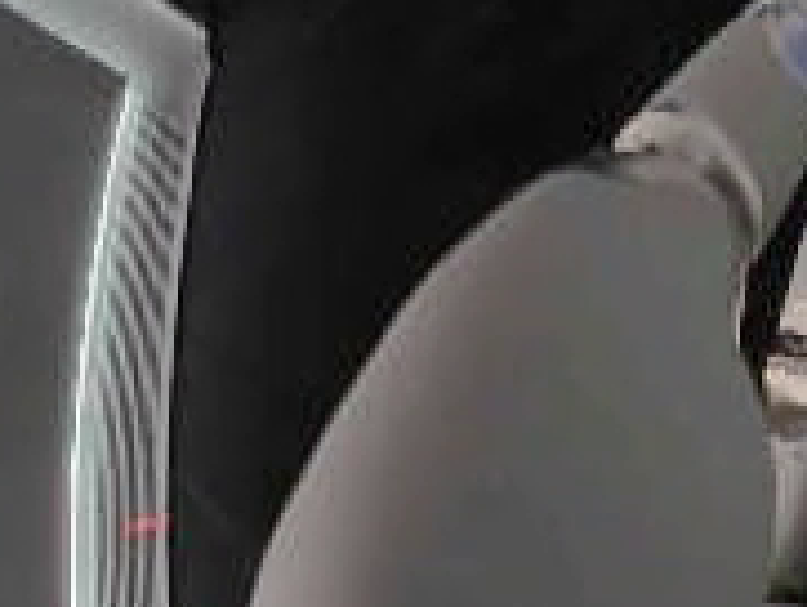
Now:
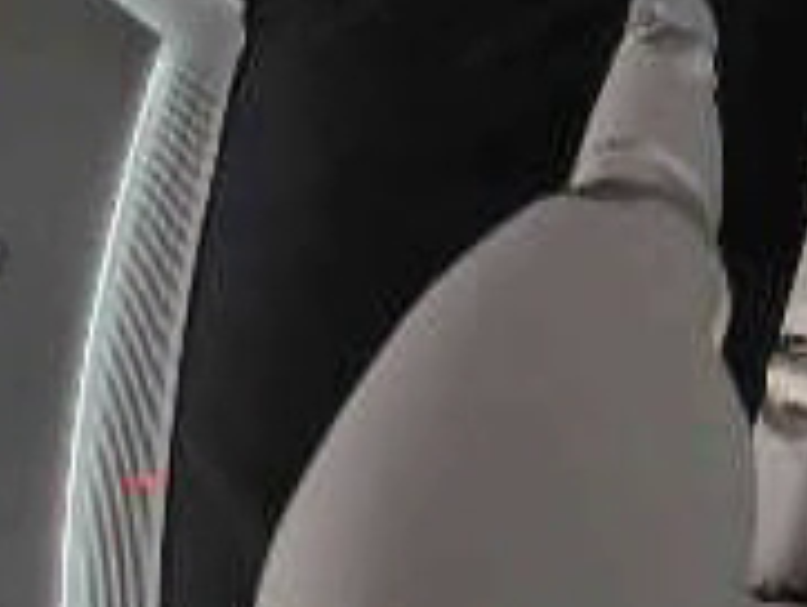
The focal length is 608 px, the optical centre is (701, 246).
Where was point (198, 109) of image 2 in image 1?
[168, 147]
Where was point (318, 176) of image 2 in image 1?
[290, 197]
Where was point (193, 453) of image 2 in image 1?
[190, 490]
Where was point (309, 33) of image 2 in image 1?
[272, 55]
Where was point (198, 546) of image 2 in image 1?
[203, 583]
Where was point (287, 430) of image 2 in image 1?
[279, 456]
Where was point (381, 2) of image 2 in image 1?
[340, 14]
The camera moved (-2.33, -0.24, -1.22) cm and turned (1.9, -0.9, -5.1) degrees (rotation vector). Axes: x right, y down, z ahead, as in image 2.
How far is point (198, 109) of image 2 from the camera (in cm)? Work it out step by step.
Match in image 1: (168, 147)
Lens distortion: too large to triangulate
Depth by eye ≈ 125.2 cm
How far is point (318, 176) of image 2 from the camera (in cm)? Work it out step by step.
Match in image 1: (290, 197)
Lens distortion: too large to triangulate
Depth by eye ≈ 107.5 cm
